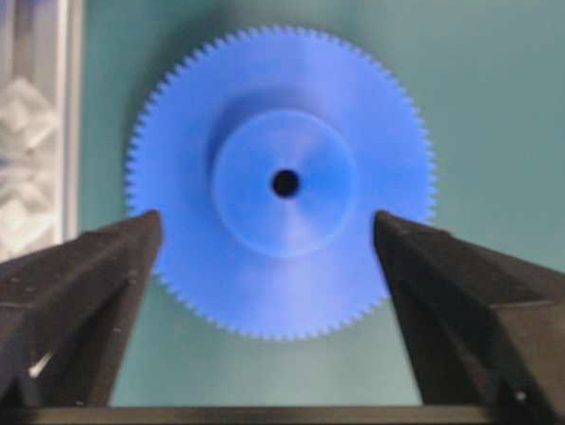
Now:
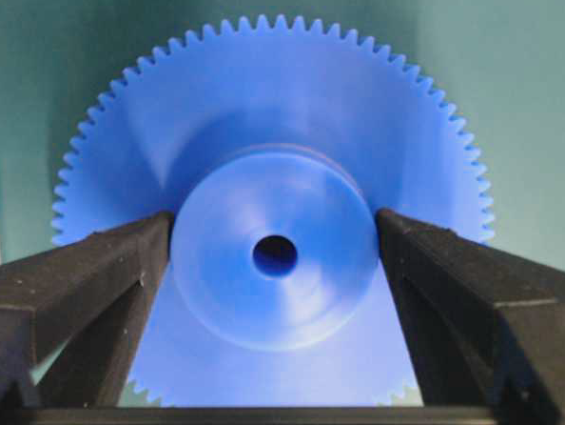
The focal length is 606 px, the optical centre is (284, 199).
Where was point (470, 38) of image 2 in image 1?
[415, 62]
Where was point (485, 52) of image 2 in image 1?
[426, 72]
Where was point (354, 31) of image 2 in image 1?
[337, 40]
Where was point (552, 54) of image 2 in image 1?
[472, 74]
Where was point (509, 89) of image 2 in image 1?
[444, 97]
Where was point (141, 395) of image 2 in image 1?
[174, 323]
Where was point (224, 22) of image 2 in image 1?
[253, 32]
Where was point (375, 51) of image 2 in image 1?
[351, 56]
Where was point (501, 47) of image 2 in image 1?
[437, 68]
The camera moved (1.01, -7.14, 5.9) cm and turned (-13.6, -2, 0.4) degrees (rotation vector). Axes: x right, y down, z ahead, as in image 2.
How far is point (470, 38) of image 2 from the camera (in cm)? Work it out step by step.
Match in image 1: (415, 62)
Lens distortion: small
Corrected for the turn = (415, 62) rotated by (13.6, 2, -0.4) degrees = (449, -104)
Shift in y = -104 − 38 = -142 px
Pixels from centre = -104 − 199 = -303 px
Depth = (focal length × move down − pixels from centre × move ahead) ÷ shift = (606 × (-7.14) − (-303) × 5.9) ÷ (-142) = (-4326.84 − (-1787.7)) ÷ (-142) = -2539.14 ÷ (-142) = 17.9 cm
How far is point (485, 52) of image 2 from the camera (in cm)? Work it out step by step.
Match in image 1: (426, 72)
Lens distortion: small
Corrected for the turn = (426, 72) rotated by (13.6, 2, -0.4) degrees = (460, -92)
Shift in y = -92 − 52 = -144 px
Pixels from centre = -92 − 199 = -291 px
Depth = (focal length × move down − pixels from centre × move ahead) ÷ shift = (606 × (-7.14) − (-291) × 5.9) ÷ (-144) = (-4326.84 − (-1716.9)) ÷ (-144) = -2609.94 ÷ (-144) = 18.1 cm
